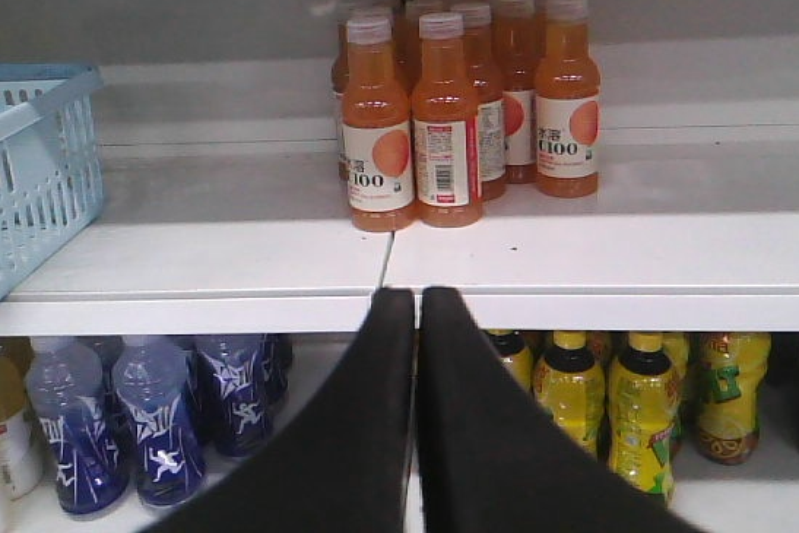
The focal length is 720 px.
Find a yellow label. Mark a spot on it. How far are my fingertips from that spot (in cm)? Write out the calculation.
Where the fingertips would meet: pixel (417, 340), depth: about 12.0 cm
Yellow label: pixel (641, 400), depth: about 66.7 cm
Forward = object depth - fingertip depth = 66.7 - 12.0 = 54.7 cm
Right of the fingertips: about 20.6 cm
Down from the fingertips: about 19.1 cm
Distance = sqrt(forward^2 + right^2 + down^2) = sqrt(54.7^2 + 20.6^2 + 19.1^2) = 61.5 cm
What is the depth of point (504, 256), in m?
0.63
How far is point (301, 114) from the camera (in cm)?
89.9
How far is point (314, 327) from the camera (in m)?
0.59
